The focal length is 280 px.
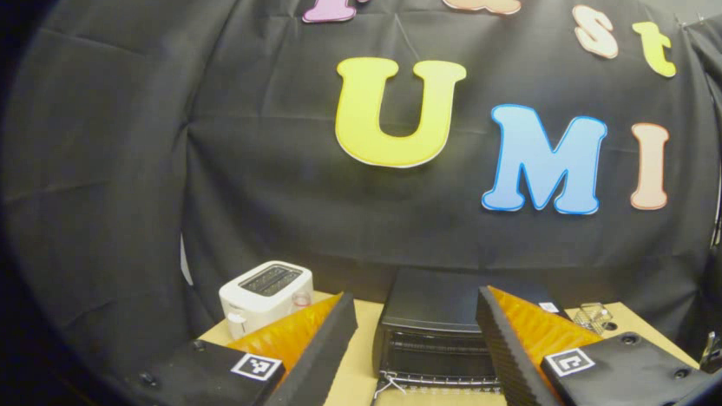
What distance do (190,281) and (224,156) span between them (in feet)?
1.959

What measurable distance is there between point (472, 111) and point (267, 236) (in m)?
0.736

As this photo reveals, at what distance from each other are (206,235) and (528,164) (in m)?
1.053

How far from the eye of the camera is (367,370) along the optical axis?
51.2 centimetres

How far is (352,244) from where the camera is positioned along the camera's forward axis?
785 millimetres

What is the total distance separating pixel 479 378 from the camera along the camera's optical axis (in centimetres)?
42.7

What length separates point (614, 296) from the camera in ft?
1.976

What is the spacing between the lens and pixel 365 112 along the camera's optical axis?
71.1 centimetres

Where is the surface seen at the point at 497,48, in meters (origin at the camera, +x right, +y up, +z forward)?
(0.373, 0.496, 0.598)

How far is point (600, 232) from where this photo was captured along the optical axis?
1.943 ft

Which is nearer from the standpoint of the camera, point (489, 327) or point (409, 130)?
point (489, 327)

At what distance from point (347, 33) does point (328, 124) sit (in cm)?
34.0

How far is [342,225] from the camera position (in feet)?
2.559

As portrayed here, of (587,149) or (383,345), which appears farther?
(587,149)

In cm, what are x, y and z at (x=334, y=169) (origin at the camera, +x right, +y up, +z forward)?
(-7.4, 10.3, 75.7)

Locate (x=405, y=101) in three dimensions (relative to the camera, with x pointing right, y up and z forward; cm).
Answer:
(11.6, 31.2, 70.2)

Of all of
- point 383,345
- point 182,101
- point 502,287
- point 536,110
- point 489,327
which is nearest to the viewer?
point 489,327

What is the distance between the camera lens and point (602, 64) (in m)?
0.504

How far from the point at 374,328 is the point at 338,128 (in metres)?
0.621

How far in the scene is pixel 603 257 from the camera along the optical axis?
599mm

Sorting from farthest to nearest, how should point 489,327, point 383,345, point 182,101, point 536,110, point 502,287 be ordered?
1. point 182,101
2. point 536,110
3. point 502,287
4. point 383,345
5. point 489,327

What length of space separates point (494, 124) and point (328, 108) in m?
0.463
